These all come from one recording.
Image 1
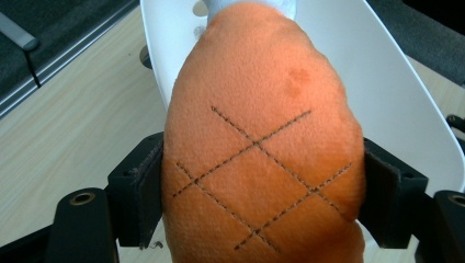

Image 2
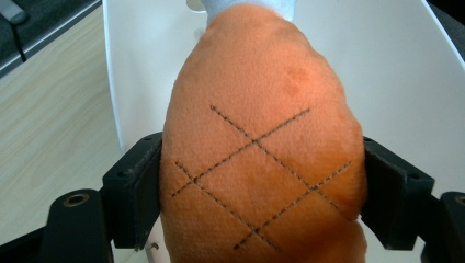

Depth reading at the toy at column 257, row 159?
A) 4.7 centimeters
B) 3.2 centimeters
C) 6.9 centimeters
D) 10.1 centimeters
C
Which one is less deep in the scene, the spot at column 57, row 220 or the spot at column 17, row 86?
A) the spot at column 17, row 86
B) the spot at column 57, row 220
B
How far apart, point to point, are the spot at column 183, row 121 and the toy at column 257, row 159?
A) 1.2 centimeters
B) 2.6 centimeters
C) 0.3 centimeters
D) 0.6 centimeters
B
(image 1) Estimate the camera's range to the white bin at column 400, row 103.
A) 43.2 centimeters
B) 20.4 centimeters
B
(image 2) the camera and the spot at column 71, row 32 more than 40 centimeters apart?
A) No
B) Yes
A
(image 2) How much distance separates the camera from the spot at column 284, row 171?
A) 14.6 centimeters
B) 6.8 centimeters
B
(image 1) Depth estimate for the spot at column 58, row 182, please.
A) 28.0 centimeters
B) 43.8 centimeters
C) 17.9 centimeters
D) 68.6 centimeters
A
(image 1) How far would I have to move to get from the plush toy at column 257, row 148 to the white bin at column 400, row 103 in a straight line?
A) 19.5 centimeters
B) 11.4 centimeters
A
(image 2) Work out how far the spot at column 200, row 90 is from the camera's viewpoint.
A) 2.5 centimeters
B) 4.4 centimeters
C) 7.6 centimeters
C
